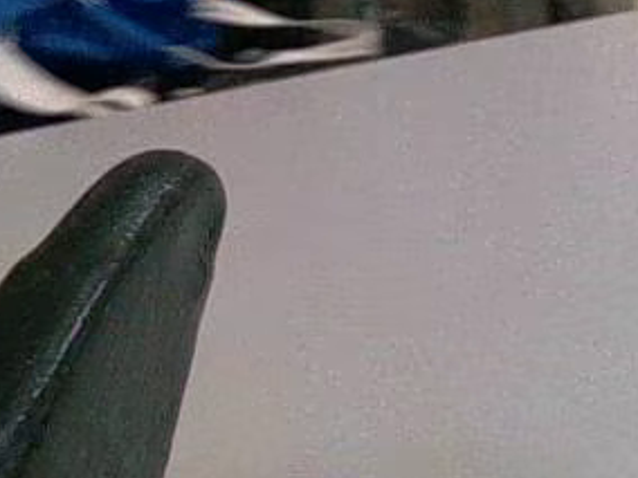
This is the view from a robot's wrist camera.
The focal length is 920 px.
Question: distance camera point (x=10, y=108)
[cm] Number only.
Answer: 76.4

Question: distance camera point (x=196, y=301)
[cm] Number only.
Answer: 9.9

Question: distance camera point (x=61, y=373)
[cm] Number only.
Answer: 6.9

